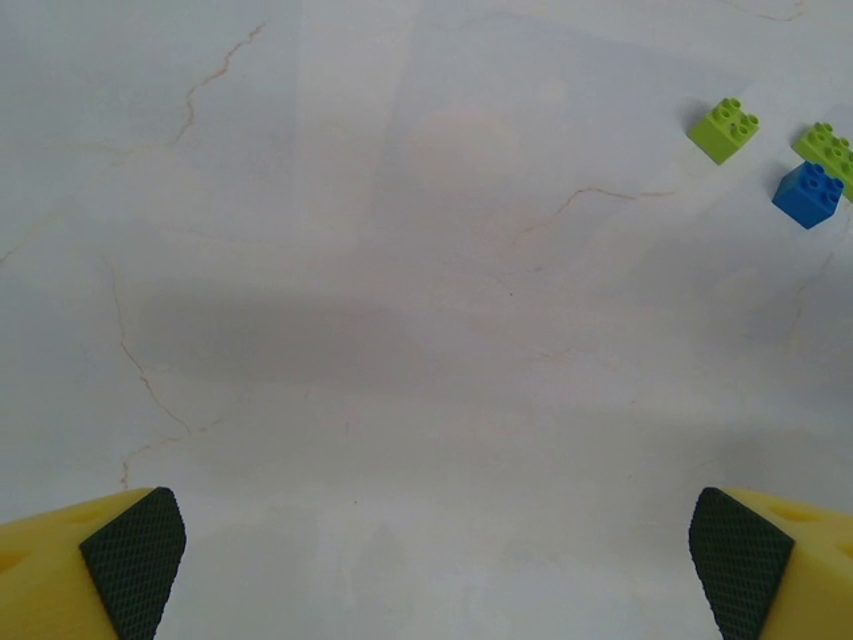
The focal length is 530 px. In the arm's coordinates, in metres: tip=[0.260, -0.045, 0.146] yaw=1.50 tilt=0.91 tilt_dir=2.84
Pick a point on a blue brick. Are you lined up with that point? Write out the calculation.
Blue brick: at (809, 196)
Spot straight below the gripper: (345, 538)
Offset right in the picture ≈ 0.288 m
Offset up in the picture ≈ 0.205 m
Picture right, in the arm's axes = (cos(yaw), sin(yaw)) = (cos(1.50), sin(1.50)) = (0.071, 0.997)
Picture up, in the arm's axes = (-sin(yaw), cos(yaw)) = (-0.997, 0.071)
Move = offset right · picture right + offset up · picture up = 0.288 · (0.071, 0.997) + 0.205 · (-0.997, 0.071) = (-0.184, 0.302) m
New position = tip + move = (0.260, -0.045) + (-0.184, 0.302) = (0.076, 0.257) m
Distance to move = √((-0.184)² + 0.302²) = 0.354 m
Lined up (within 0.02 m)? 0.354 ≥ 0.02, so no
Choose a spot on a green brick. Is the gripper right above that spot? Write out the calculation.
Green brick: at (723, 130)
Spot straight below the gripper: (345, 538)
Offset right in the picture ≈ 0.230 m
Offset up in the picture ≈ 0.247 m
Picture right, in the arm's axes = (cos(yaw), sin(yaw)) = (cos(1.50), sin(1.50)) = (0.071, 0.997)
Picture up, in the arm's axes = (-sin(yaw), cos(yaw)) = (-0.997, 0.071)
Move = offset right · picture right + offset up · picture up = 0.230 · (0.071, 0.997) + 0.247 · (-0.997, 0.071) = (-0.230, 0.247) m
New position = tip + move = (0.260, -0.045) + (-0.230, 0.247) = (0.030, 0.202) m
Distance to move = √((-0.230)² + 0.247²) = 0.338 m
Lined up (within 0.02 m)? 0.338 ≥ 0.02, so no
